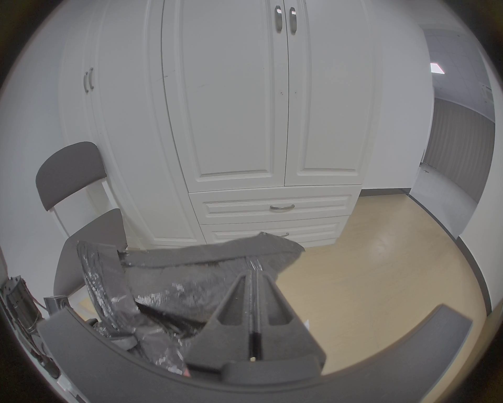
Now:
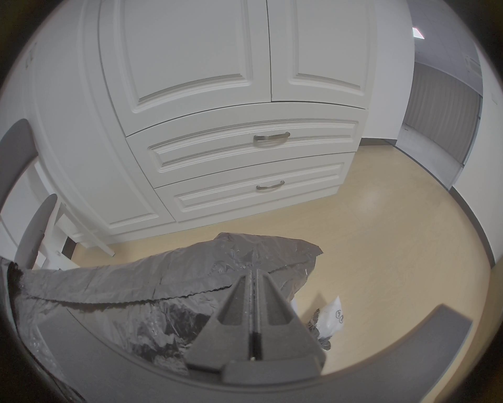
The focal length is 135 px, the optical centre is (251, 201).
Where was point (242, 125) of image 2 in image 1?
[263, 199]
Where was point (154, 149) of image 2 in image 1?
[205, 204]
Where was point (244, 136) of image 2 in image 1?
[263, 205]
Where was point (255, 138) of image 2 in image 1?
[270, 207]
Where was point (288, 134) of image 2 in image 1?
[294, 205]
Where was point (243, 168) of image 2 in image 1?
[260, 223]
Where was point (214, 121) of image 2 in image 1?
[246, 195]
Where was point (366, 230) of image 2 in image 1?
[351, 278]
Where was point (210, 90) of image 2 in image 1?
[245, 178]
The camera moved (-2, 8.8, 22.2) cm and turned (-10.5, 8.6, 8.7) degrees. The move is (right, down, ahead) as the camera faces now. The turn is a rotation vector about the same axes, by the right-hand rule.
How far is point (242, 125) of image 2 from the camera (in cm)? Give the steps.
Match in image 1: (263, 199)
Lens distortion: too large to triangulate
Depth ≈ 32.8 cm
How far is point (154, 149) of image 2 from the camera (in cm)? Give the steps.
Match in image 1: (205, 204)
Lens distortion: too large to triangulate
Depth ≈ 30.6 cm
